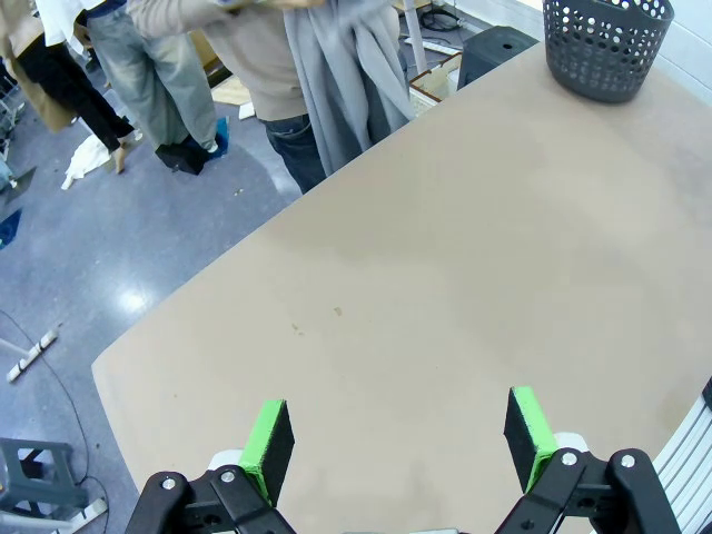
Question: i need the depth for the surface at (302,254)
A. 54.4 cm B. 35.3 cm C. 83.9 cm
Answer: A. 54.4 cm

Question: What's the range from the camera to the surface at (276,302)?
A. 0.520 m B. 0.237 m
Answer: A. 0.520 m

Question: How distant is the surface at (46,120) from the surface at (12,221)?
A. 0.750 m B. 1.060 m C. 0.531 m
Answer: B. 1.060 m

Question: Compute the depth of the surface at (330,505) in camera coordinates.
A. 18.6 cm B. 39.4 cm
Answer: B. 39.4 cm

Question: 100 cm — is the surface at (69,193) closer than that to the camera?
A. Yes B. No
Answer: B. No

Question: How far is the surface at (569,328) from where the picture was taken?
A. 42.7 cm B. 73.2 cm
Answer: A. 42.7 cm

